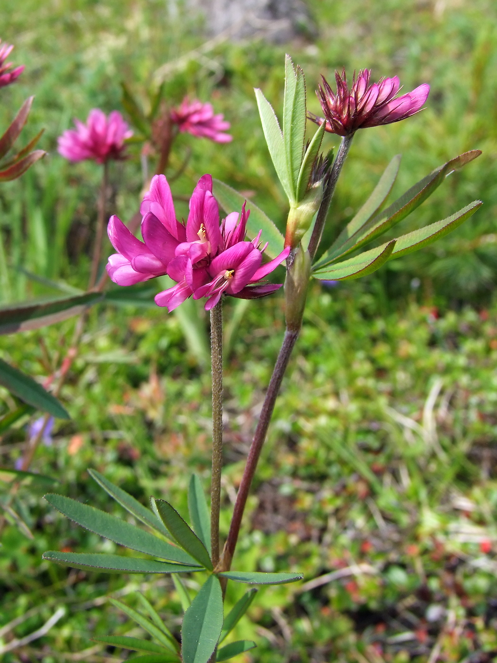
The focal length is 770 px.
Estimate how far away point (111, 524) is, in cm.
16.1
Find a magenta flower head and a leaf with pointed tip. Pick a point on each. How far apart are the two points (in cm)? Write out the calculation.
Magenta flower head: pixel (190, 249), depth: about 14.5 cm
Leaf with pointed tip: pixel (118, 530), depth: about 16.1 cm
Difference in the image plane: about 5.9 cm
Depth difference = 16.1 - 14.5 = 1.6 cm
Total distance = sqrt(difference in the image plane^2 + depth difference^2) = sqrt(5.9^2 + 1.6^2) = 6.1 cm
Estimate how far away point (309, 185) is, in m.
0.153
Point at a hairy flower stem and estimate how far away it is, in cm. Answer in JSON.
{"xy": [217, 429], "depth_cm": 15.3}
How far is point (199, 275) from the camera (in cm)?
14.9
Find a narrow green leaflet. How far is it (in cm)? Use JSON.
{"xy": [399, 207], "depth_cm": 16.4}
